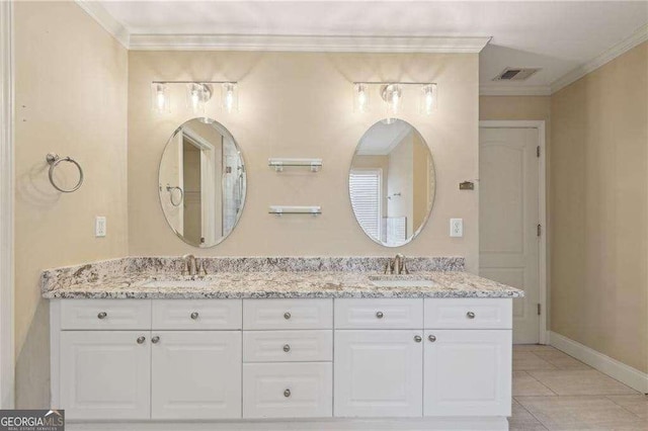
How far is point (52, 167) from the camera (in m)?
1.867
